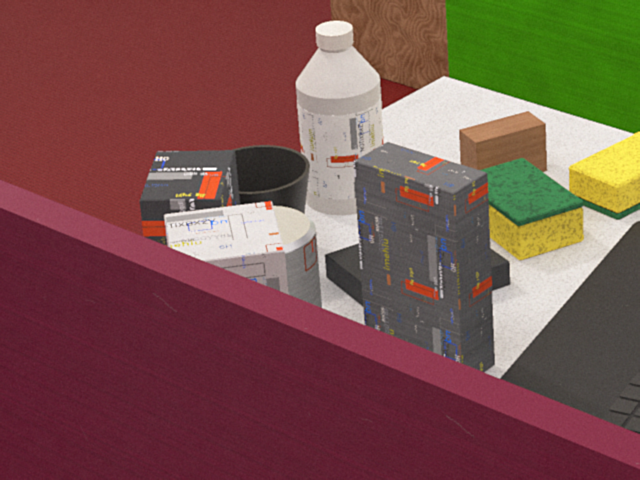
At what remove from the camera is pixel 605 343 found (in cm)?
178.3

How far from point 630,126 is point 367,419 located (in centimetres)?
216.8

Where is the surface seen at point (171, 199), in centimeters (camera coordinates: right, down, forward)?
(-11.0, -3.0, 179.1)

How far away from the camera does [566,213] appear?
192.8 cm

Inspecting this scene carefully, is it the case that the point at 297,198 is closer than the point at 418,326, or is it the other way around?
the point at 418,326

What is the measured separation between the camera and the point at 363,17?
449.4 centimetres

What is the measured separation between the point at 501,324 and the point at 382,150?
0.594ft

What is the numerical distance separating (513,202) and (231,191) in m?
0.24

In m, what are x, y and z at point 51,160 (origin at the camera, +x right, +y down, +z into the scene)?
(-0.480, -0.142, 4.317)

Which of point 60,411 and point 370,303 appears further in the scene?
point 370,303

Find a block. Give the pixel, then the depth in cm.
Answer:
(504, 142), 203.2 cm

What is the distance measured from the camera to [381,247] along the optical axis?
5.780 feet

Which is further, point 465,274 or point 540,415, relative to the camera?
point 465,274

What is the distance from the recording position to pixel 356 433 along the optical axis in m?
1.05

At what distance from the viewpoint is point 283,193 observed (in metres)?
1.90

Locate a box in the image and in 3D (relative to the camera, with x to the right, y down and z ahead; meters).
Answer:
(426, 252), at (0.076, 0.009, 1.732)

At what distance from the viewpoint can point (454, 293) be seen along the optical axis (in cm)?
172.9

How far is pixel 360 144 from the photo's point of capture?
1990 mm

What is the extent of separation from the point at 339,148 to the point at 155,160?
0.20 m
